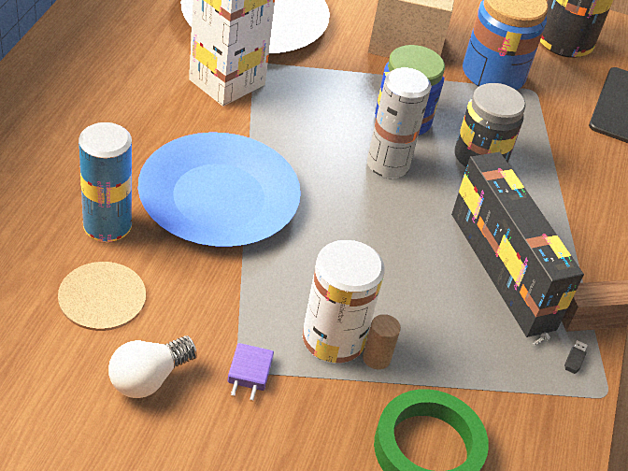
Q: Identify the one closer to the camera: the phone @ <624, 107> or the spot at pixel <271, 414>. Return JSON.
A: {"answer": "spot at pixel <271, 414>"}
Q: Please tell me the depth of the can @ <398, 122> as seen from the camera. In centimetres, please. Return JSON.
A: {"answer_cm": 118.6}
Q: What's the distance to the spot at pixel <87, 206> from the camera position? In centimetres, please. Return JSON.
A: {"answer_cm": 109.1}
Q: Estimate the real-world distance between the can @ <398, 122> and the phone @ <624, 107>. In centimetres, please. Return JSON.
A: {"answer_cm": 39.0}
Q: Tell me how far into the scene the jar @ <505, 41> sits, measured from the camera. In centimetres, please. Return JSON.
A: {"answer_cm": 133.3}
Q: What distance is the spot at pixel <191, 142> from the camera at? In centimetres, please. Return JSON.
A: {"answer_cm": 123.0}
